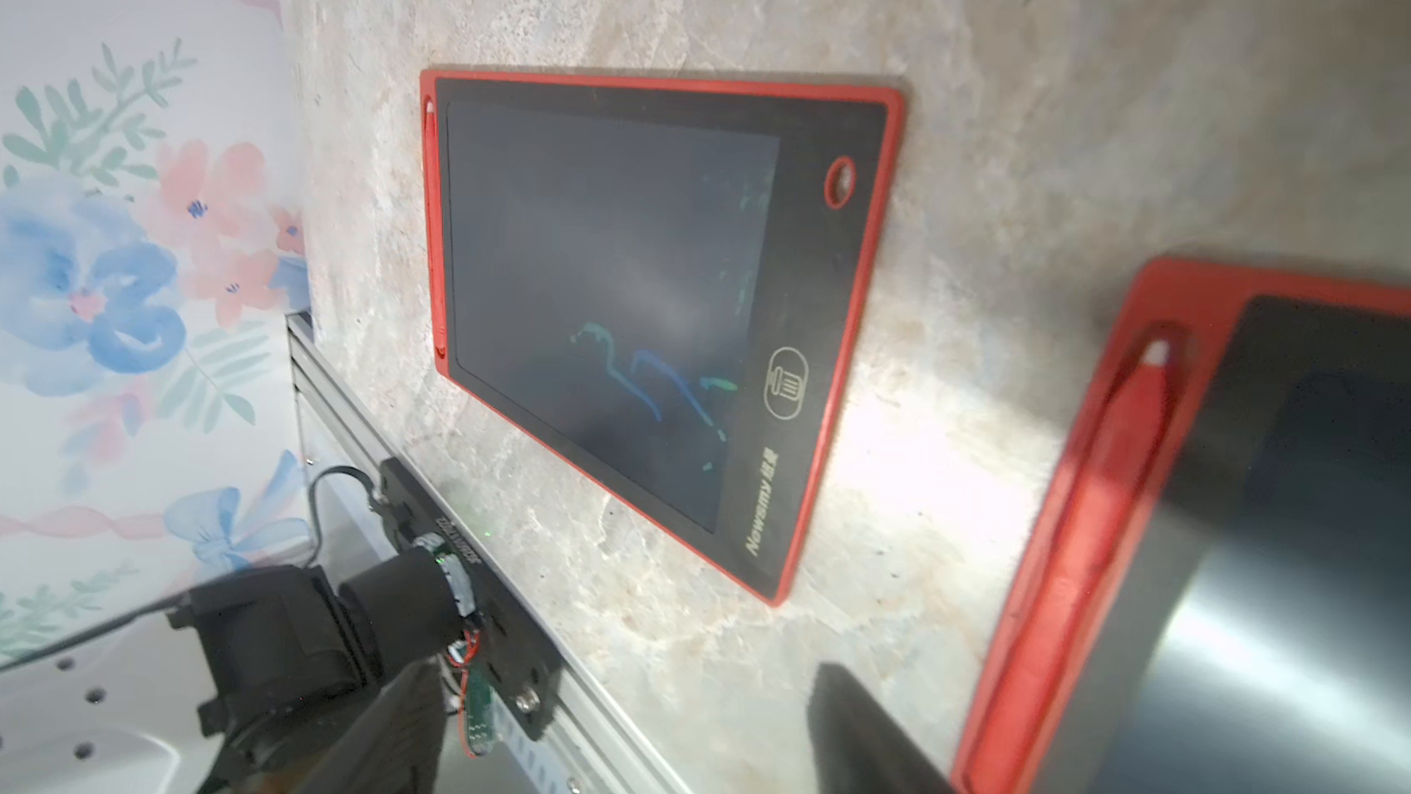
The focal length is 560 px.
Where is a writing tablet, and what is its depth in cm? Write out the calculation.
Position in the image: (658, 218)
Edge pixels: (643, 515), (662, 79)
Size in the image = √((662 - 643)² + (515 - 79)²) = 436 px
True size ≈ 14.6 cm
Depth = focal length · true size / size in the image = 560 · 14.6 / 436 = 18.8 cm
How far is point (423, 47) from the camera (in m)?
0.27
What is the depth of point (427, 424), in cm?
36.8
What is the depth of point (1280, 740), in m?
0.10
